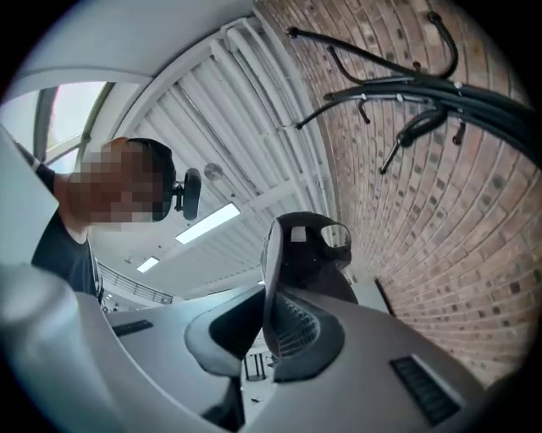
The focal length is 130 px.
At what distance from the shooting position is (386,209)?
691mm

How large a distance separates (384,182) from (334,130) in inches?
23.30

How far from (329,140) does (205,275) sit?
4250 mm

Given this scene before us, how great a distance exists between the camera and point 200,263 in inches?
116.53

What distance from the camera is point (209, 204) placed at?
1918 mm

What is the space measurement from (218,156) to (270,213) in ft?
4.10

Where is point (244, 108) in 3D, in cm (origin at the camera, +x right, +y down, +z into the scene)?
(-29.3, -123.4, 116.7)

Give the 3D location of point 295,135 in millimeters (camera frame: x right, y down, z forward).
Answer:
(239, -798, 1102)

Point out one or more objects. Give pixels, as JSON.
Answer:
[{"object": "brim", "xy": [268, 271]}]

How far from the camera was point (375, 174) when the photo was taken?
26.21 inches

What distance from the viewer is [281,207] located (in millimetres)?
2229

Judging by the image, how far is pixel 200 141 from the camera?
131.3 cm

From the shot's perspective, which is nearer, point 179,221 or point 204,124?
point 204,124

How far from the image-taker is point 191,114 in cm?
107.9

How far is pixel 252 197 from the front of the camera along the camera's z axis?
1996mm

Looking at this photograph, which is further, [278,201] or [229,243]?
[229,243]

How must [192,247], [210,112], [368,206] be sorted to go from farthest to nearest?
[192,247]
[210,112]
[368,206]

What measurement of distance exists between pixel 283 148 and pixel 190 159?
1.19 metres
